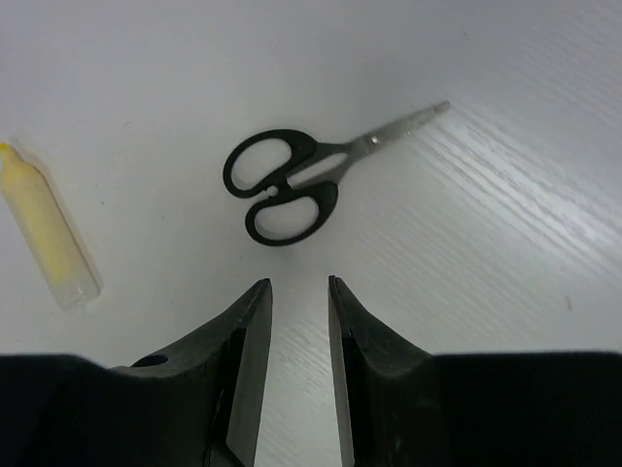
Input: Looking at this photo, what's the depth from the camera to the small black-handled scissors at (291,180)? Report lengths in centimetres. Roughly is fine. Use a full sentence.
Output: The small black-handled scissors at (291,180) has a depth from the camera of 20 cm.
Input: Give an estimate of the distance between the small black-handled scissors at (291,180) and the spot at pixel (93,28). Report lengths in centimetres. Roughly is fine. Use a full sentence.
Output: The distance separating the small black-handled scissors at (291,180) and the spot at pixel (93,28) is roughly 14 cm.
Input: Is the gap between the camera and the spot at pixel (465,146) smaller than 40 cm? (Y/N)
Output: Y
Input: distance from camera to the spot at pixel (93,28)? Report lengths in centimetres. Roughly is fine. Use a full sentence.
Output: Relative to the camera, the spot at pixel (93,28) sits at a depth of 21 cm.
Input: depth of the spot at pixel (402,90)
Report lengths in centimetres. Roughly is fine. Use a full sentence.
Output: From where the picture was taken, the spot at pixel (402,90) is about 18 cm away.
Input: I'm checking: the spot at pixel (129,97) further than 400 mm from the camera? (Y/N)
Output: N
